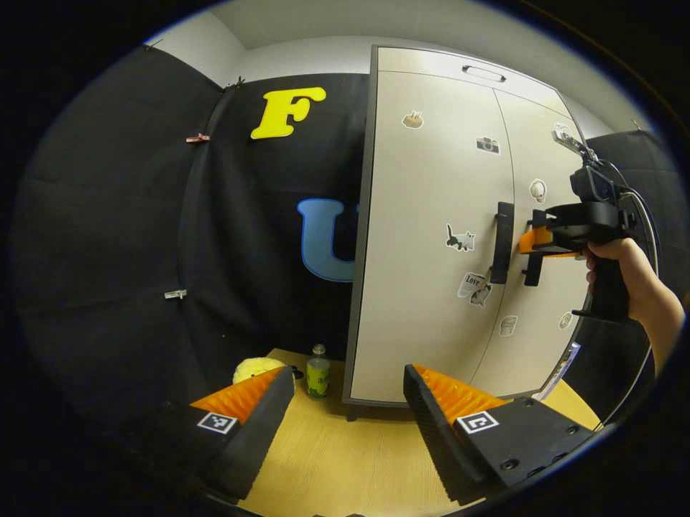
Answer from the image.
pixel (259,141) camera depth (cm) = 76
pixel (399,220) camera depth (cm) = 36
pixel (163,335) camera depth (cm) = 64
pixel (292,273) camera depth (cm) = 82
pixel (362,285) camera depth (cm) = 38
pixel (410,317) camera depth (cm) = 37
